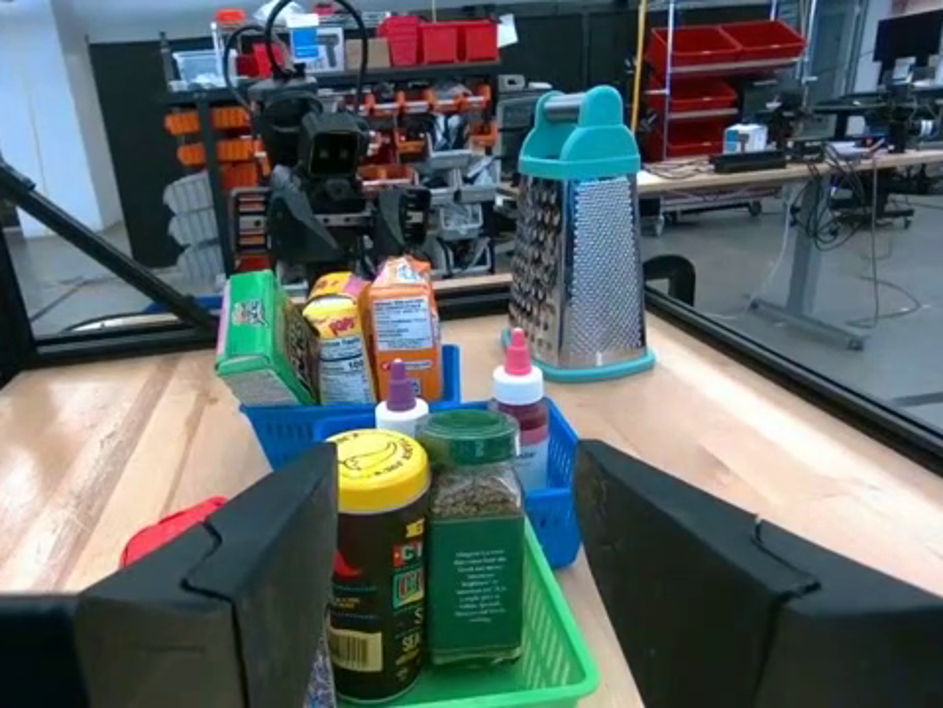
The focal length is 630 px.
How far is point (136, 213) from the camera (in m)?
4.423
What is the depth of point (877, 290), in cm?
327.7
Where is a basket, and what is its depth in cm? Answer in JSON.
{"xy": [549, 502], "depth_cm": 31.6}
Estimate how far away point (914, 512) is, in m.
0.361
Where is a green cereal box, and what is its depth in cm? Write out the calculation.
Pixel: (268, 345)
Endpoints: (267, 272), (267, 404)
Size in pixels = 404 − 272 = 132 px
Actual size ≈ 8.7 cm
Depth = focal length × actual size / size in pixels = 630 × 8.7 / 132 = 41.5 cm
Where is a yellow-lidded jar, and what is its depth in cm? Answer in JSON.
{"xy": [382, 459], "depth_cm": 24.8}
